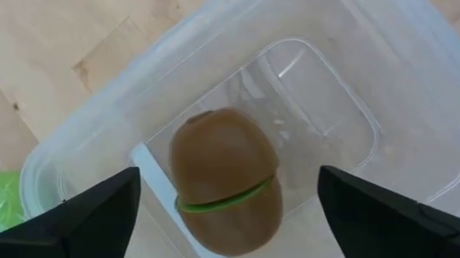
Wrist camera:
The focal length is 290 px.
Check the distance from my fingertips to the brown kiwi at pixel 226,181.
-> 0.003 meters
